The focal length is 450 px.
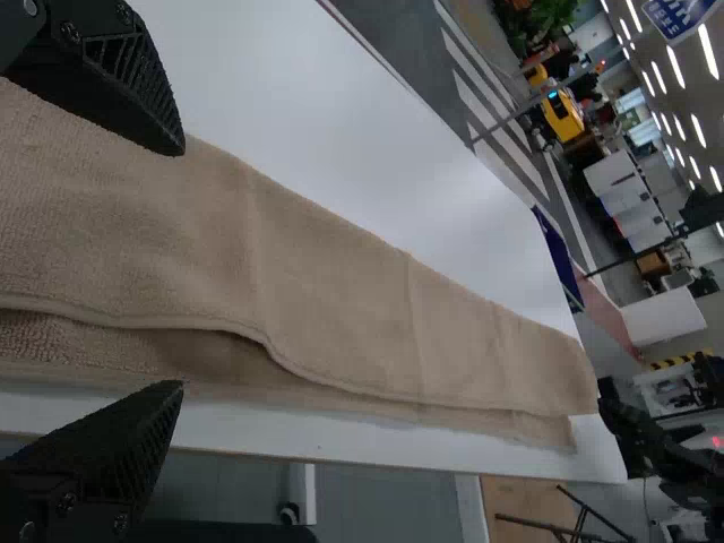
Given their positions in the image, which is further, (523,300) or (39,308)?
(523,300)

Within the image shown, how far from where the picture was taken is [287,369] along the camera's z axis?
11.63 inches

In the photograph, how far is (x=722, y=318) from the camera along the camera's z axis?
5.725 m

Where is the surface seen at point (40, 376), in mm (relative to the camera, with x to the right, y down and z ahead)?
(-143, 49, 196)

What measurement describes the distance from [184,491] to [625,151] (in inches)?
320.51

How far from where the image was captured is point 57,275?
215 mm

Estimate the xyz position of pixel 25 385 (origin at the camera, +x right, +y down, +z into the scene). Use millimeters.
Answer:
(-148, 52, 194)

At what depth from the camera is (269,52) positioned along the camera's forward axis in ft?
1.534

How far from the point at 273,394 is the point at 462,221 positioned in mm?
488

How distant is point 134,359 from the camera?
0.230m

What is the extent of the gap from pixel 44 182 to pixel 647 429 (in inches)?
30.31

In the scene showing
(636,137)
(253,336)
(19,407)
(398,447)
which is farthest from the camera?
(636,137)

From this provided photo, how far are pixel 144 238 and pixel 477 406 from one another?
360mm

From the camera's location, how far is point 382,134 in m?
0.600

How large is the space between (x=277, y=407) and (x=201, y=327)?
0.077m

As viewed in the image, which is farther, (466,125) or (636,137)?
(636,137)

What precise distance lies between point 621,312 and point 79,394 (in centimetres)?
719.7

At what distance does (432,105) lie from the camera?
3837 mm

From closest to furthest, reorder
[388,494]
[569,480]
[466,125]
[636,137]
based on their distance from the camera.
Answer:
[569,480] → [388,494] → [466,125] → [636,137]

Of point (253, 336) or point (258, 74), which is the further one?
point (258, 74)

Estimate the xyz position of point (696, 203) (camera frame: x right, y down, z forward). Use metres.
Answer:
(3.678, -0.705, 4.827)

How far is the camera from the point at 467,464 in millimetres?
423

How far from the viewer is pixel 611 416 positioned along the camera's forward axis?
67.0cm
